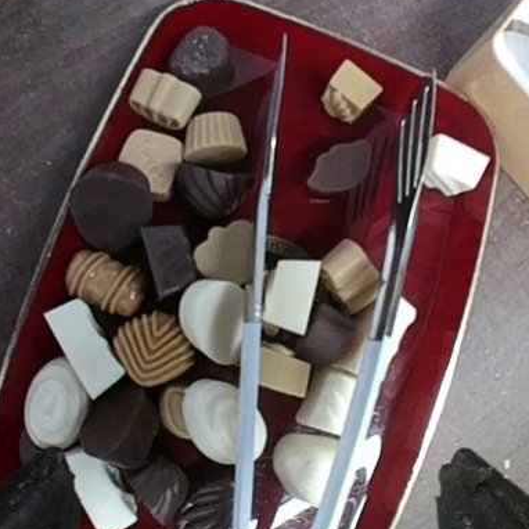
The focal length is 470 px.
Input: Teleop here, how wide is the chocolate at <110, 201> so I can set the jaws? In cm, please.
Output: About 2.9 cm, judging by the image.
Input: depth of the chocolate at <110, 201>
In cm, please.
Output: Somewhere near 16.3 cm.
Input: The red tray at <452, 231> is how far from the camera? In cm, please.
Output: Around 20.1 cm.
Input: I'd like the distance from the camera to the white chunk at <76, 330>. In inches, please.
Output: The depth is 6.3 in.
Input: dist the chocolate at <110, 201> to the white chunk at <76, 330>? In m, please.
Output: I'd say 0.049 m.
